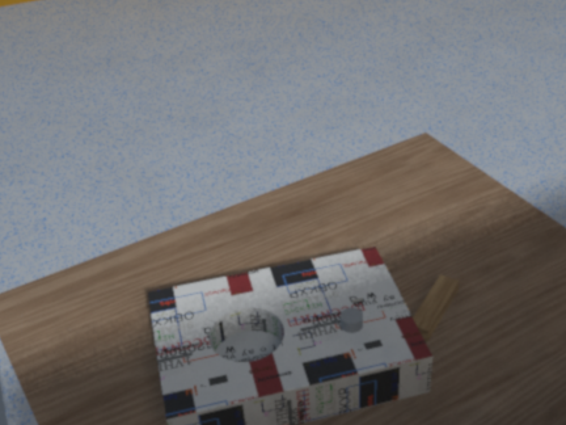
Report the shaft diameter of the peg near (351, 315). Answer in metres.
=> Around 0.016 meters
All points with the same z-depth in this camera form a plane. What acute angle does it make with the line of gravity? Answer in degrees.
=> Around 37 deg
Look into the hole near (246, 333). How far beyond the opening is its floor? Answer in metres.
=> Around 0.024 meters
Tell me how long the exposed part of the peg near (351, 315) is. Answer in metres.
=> Around 0.009 meters
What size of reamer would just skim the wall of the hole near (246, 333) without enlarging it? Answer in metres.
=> Around 0.052 meters
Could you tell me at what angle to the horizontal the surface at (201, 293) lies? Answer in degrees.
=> Around 0 deg
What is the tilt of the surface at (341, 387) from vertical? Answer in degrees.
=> Around 0 deg
